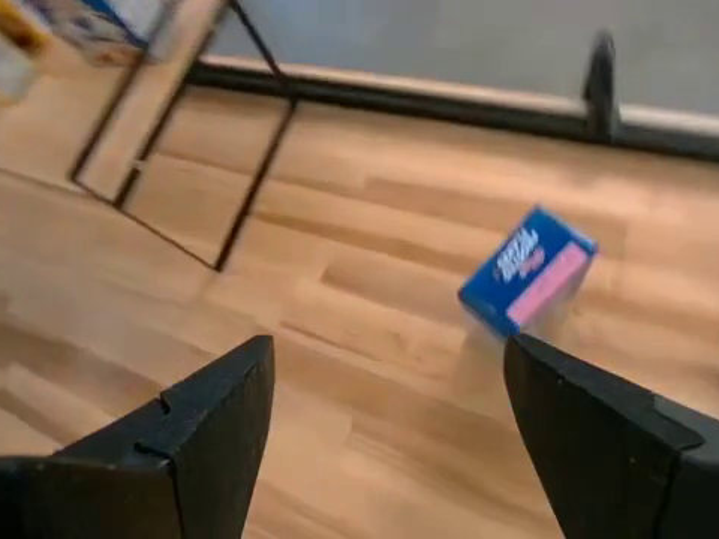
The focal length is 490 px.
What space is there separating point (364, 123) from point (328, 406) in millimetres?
276

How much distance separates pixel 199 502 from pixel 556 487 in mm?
60

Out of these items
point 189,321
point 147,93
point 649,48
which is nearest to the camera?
point 147,93

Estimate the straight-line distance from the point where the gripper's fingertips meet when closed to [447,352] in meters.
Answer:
0.29

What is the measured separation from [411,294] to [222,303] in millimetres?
180

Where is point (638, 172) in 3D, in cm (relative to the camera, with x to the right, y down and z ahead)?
(23.0, -7.9, 40.2)

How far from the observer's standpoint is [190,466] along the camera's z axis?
0.212 ft

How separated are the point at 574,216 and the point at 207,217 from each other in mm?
349

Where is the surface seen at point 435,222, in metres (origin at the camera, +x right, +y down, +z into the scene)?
(0.067, -0.042, 0.433)

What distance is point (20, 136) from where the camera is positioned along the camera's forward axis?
0.39 m

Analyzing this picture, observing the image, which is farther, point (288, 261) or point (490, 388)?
point (288, 261)

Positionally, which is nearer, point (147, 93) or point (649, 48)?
point (147, 93)

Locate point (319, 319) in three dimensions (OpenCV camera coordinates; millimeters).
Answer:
(-35, 44, 429)

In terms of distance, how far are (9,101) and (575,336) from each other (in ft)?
1.66

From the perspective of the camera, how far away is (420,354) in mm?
396

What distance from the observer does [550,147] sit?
430 mm

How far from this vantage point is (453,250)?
0.42 metres

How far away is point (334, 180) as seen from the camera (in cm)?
47.6

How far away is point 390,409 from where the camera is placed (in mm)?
387

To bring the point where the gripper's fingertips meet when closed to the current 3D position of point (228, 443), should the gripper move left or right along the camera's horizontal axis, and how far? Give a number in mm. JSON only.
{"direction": "left", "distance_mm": 30}

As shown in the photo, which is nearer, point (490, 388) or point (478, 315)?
point (478, 315)

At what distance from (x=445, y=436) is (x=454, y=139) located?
26.4 centimetres

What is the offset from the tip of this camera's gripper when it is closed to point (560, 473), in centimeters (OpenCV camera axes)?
(2.6, 1.6, -2.6)

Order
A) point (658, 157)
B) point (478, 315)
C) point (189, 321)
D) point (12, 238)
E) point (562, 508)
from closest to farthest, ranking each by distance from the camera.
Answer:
point (562, 508) < point (478, 315) < point (658, 157) < point (189, 321) < point (12, 238)

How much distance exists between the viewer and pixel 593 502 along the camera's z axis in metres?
0.07

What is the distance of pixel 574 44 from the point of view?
4.714 ft

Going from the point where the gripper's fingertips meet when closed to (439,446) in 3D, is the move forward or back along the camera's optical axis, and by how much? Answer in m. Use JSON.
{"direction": "forward", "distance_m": 0.259}
